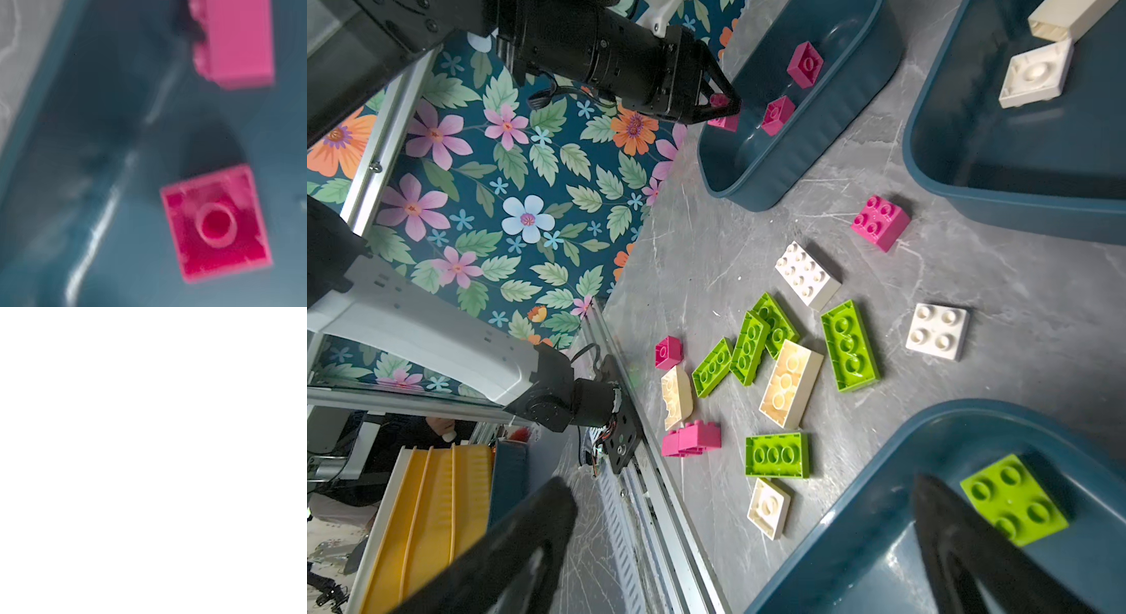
closest between pixel (228, 141) and pixel (245, 76): Pixel (245, 76).
pixel (78, 38) distance to camera: 0.115 meters.
camera range to pixel (75, 157): 0.145 meters.
pixel (112, 189) distance from viewpoint: 0.172 meters.
camera-to-pixel (260, 109) distance: 0.157 meters.
distance from camera to pixel (304, 264): 0.155 meters.
